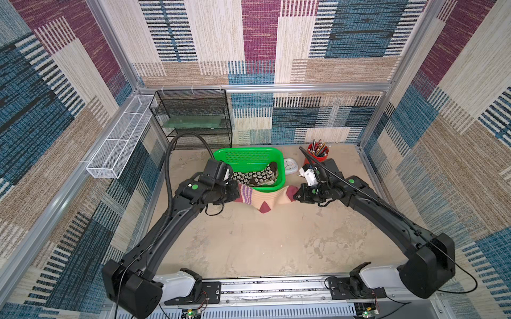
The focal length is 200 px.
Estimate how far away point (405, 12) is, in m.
0.748
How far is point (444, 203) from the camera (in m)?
0.722
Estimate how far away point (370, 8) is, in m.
0.735
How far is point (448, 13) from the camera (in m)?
0.694
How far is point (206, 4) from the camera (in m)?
0.709
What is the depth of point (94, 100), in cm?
71.1
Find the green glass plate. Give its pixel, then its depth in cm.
(211, 121), 108.6 cm
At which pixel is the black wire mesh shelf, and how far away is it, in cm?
(192, 117), 108.5 cm
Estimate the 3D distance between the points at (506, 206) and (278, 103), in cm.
87.1
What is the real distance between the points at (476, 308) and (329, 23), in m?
1.083
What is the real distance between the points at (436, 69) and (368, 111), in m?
0.366
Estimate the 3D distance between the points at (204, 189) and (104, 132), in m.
0.517
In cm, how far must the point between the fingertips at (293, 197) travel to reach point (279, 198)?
5.6
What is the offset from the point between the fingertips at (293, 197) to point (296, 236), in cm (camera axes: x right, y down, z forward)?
2.4, 17.9, 7.8
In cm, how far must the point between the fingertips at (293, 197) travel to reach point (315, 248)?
24.9
